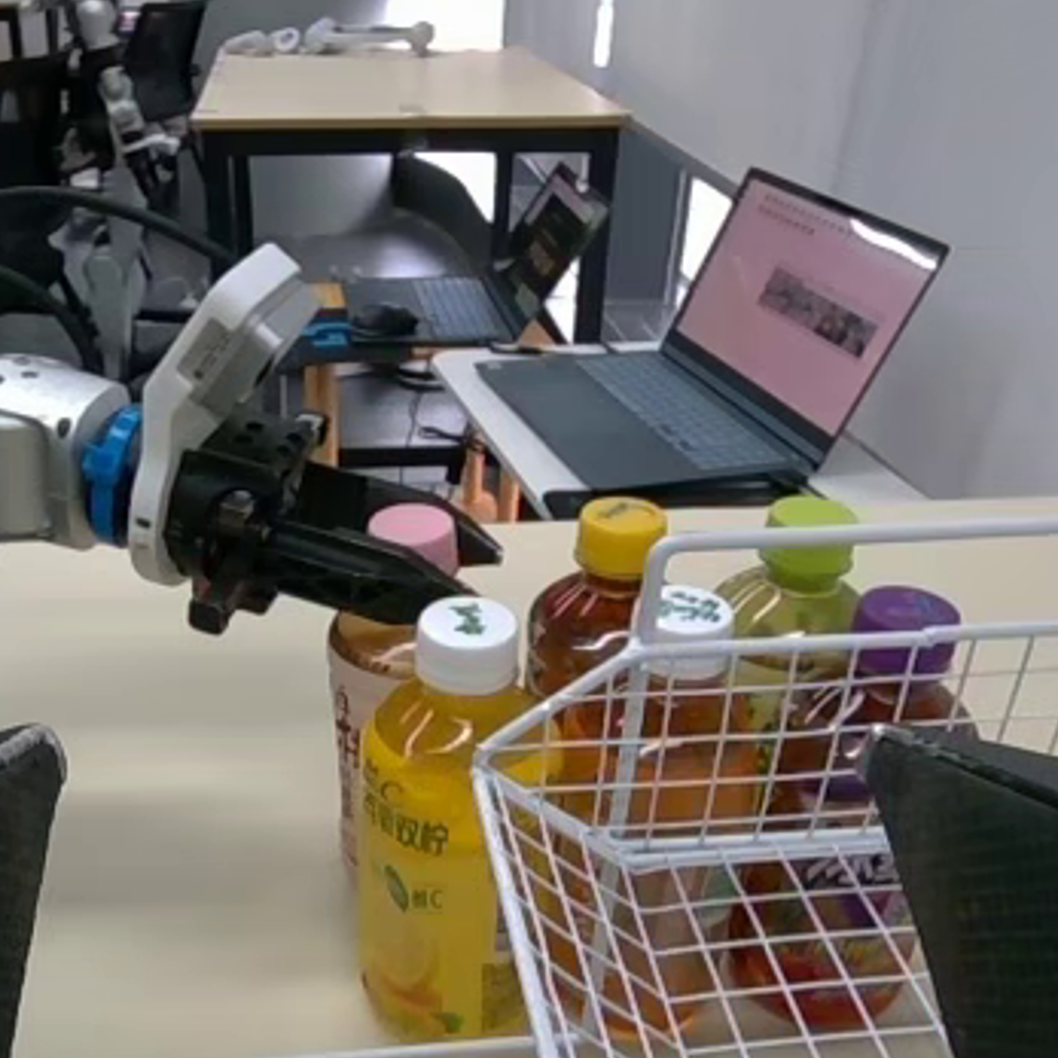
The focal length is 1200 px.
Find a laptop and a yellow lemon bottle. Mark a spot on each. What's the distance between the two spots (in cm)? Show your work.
Laptop: at (806, 294), depth ≈ 112.0 cm
Yellow lemon bottle: at (440, 974), depth ≈ 37.9 cm
Gap in the image plane ≈ 58.2 cm
Depth gap = 112.0 − 37.9 = 74.1 cm
Total distance = √(gap in the image plane² + depth gap²) = √(58.2² + 74.1²) = 94.2 cm
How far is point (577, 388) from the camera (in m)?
1.204
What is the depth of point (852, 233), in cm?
108.6
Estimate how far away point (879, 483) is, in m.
1.089
